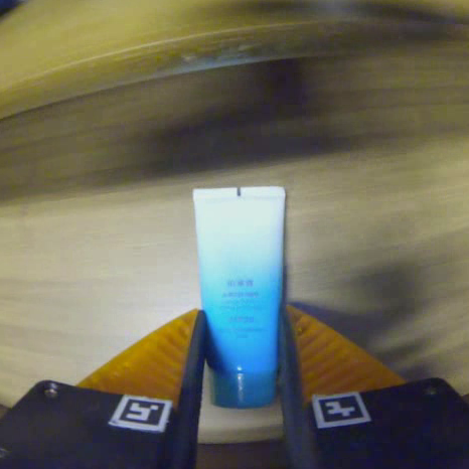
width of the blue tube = 37 mm
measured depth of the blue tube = 136 mm
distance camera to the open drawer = 179 mm
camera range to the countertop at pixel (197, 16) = 93 mm
